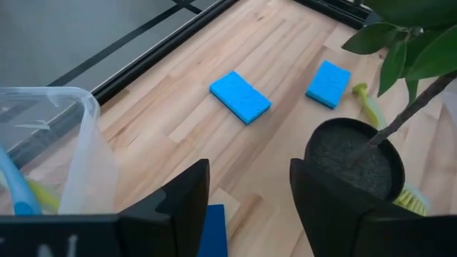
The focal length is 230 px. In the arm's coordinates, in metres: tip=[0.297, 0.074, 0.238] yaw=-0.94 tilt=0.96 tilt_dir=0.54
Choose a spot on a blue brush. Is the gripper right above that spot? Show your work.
Blue brush: at (26, 204)
Where the gripper would land: (218, 245)
Gap right in the image ≈ -0.208 m
Gap up in the image ≈ 0.027 m
Image right, in the arm's axes = (cos(yaw), sin(yaw)) = (cos(-0.94), sin(-0.94)) = (0.590, -0.808)
Image up, in the arm's axes = (-sin(yaw), cos(yaw)) = (0.808, 0.590)
Move = gap right × image right + gap up × image up = -0.208 × (0.590, -0.808) + 0.027 × (0.808, 0.590) = (-0.101, 0.184) m
Target = tip + move = (0.297, 0.074) + (-0.101, 0.184) = (0.196, 0.258) m
Distance to move = √((-0.101)² + 0.184²) = 0.210 m
Lined up (within 0.02 m)? 0.210 ≥ 0.02, so no
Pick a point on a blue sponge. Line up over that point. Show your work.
Blue sponge: at (241, 98)
Where the gripper would land: (218, 245)
Gap right in the image ≈ 0.034 m
Gap up in the image ≈ 0.240 m
Image right, in the arm's axes = (cos(yaw), sin(yaw)) = (cos(-0.94), sin(-0.94)) = (0.590, -0.808)
Image up, in the arm's axes = (-sin(yaw), cos(yaw)) = (0.808, 0.590)
Move = gap right × image right + gap up × image up = 0.034 × (0.590, -0.808) + 0.240 × (0.808, 0.590) = (0.214, 0.114) m
Target = tip + move = (0.297, 0.074) + (0.214, 0.114) = (0.511, 0.188) m
Distance to move = √(0.214² + 0.114²) = 0.242 m
Lined up already (within 0.02 m)? 0.242 ≥ 0.02, so no
